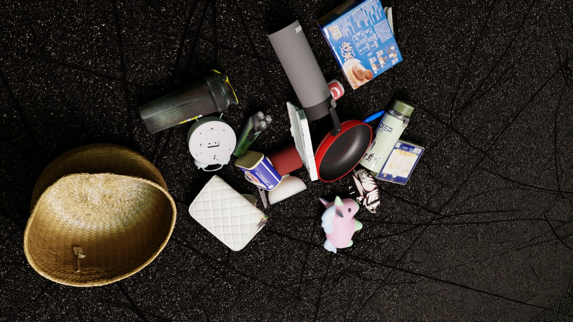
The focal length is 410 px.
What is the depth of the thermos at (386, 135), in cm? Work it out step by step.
Opposite edges: (405, 102), (366, 168)
Actual size across the line of sight ≈ 24.0 cm
Size in pixels = √((405 - 366)² + (168 - 102)²) = 77 px
Depth = focal length · actual size / size in pixels = 410 · 24.0 / 77 = 127.8 cm
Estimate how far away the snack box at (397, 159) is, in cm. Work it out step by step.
Opposite edges: (410, 142), (389, 182)
Actual size across the line of sight ≈ 14.9 cm
Size in pixels = √((410 - 389)² + (182 - 142)²) = 45 px
Depth = focal length · actual size / size in pixels = 410 · 14.9 / 45 = 135.8 cm
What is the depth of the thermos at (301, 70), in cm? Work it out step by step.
Opposite edges: (283, 28), (326, 115)
Actual size across the line of sight ≈ 24.5 cm
Size in pixels = √((326 - 283)² + (115 - 28)²) = 97 px
Depth = focal length · actual size / size in pixels = 410 · 24.5 / 97 = 103.6 cm
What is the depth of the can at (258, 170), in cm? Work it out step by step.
Opposite edges: (245, 152), (274, 188)
Actual size across the line of sight ≈ 12.6 cm
Size in pixels = √((274 - 245)² + (188 - 152)²) = 46 px
Depth = focal length · actual size / size in pixels = 410 · 12.6 / 46 = 112.3 cm
